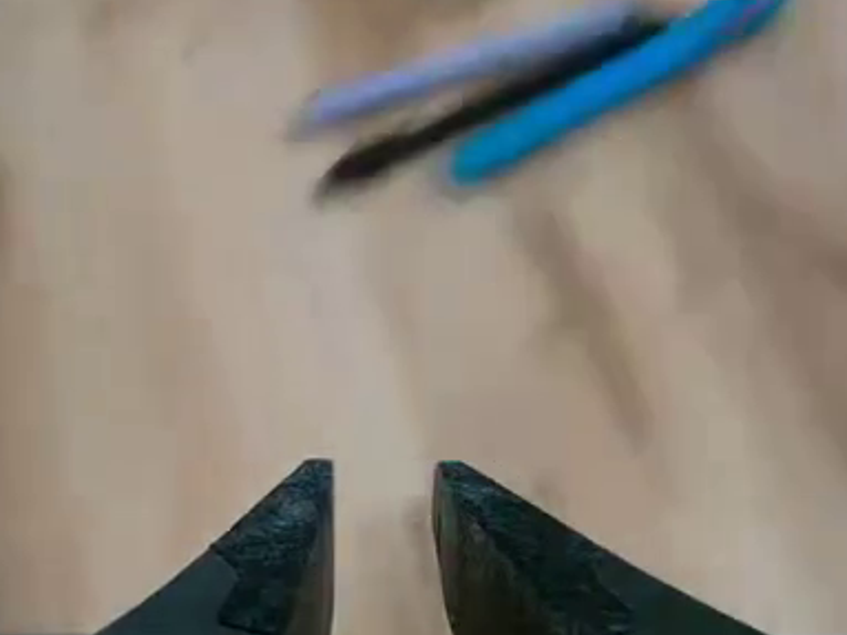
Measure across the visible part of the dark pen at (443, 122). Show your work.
True size ~ 13.9 cm
Edge pixels: (319, 184), (657, 17)
Size in the image = sqrt((657 - 319)**2 + (184 - 17)**2) = 377 px
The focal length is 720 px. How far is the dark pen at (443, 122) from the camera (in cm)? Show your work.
Distance = focal length * true size / size in the image = 720 * 13.9 / 377 = 26.5 cm
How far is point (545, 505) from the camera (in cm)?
22.4
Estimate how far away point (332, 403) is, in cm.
24.6
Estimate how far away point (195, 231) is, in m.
0.276
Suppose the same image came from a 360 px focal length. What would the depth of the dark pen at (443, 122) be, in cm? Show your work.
Distance = focal length * true size / size in the image = 360 * 13.9 / 377 = 13.3 cm
